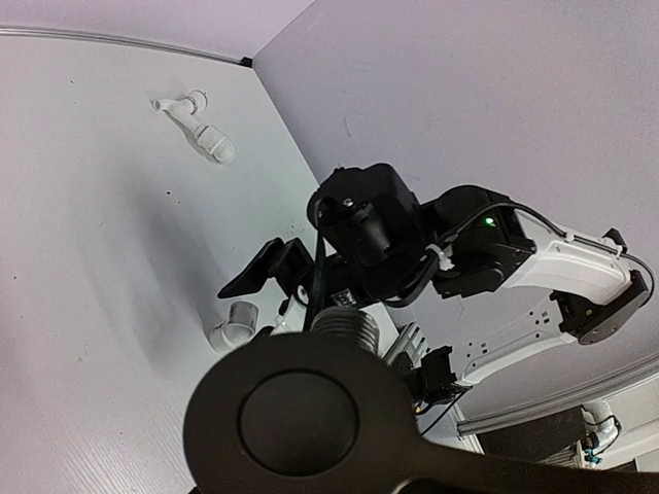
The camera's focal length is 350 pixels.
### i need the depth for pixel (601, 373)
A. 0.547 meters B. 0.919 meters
A

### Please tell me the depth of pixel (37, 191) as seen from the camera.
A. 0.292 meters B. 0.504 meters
A

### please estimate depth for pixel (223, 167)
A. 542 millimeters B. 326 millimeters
A

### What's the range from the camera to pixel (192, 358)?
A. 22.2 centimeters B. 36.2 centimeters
B

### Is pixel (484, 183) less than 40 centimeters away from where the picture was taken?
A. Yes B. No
B

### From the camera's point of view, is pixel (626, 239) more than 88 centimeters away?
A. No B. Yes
A

